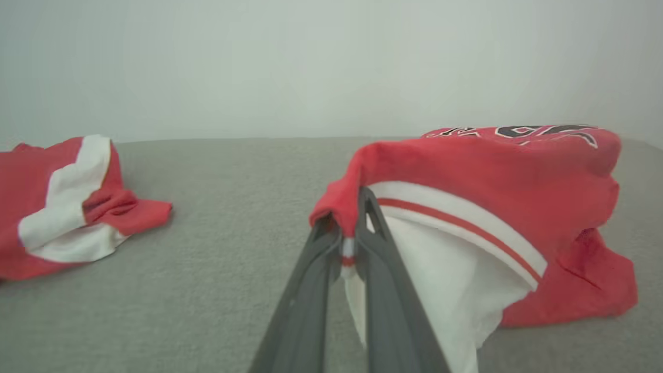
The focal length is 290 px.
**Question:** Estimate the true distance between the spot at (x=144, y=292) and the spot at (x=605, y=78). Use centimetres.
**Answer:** 90.5

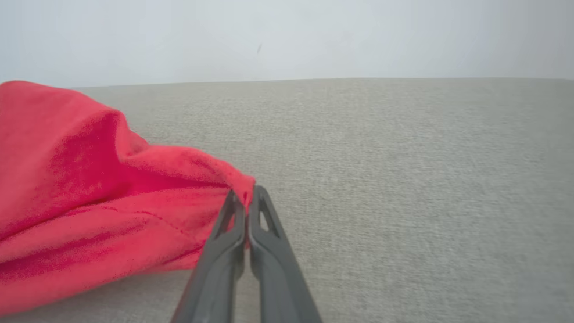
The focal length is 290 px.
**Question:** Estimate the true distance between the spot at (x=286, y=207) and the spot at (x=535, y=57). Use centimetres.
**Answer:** 52.1

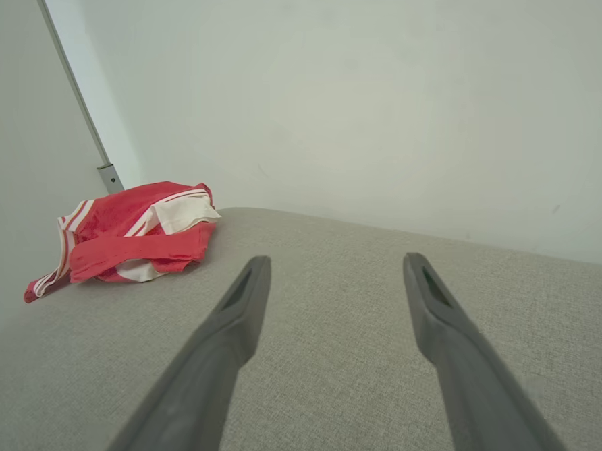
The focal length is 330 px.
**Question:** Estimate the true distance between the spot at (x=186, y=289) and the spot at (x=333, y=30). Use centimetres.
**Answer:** 45.5

